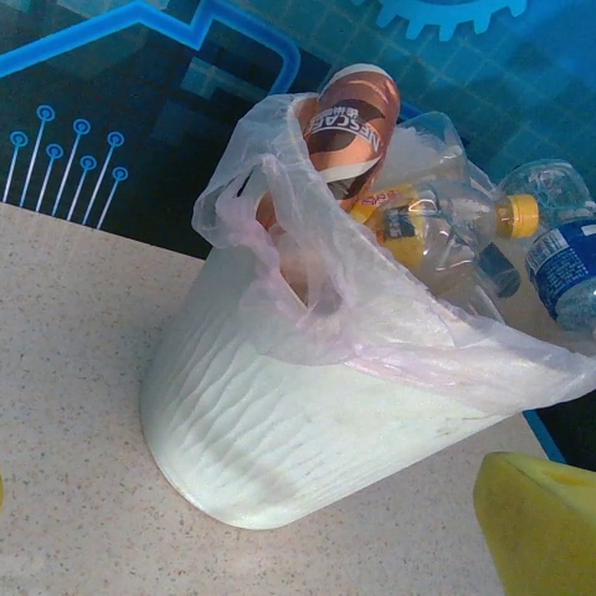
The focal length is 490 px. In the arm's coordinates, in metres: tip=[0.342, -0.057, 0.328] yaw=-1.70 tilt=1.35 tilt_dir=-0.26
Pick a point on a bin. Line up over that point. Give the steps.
Bin: at (304, 410)
Where the gripper would land: below the image
Gap right in the image ≈ 0.113 m
Gap up in the image ≈ 0.129 m
Image right, in the arm's axes = (cos(yaw), sin(yaw)) = (cos(-1.70), sin(-1.70)) = (-0.129, -0.992)
Image up, in the arm's axes = (-sin(yaw), cos(yaw)) = (0.992, -0.129)
Move = gap right · image right + gap up · image up = 0.113 · (-0.129, -0.992) + 0.129 · (0.992, -0.129) = (0.113, -0.129) m
Goal = tip + move = (0.342, -0.057) + (0.113, -0.129) = (0.455, -0.186) m
Distance to move = √(0.113² + (-0.129)²) = 0.171 m
Lined up before the move (within 0.02 m)? 0.171 ≥ 0.02, so no
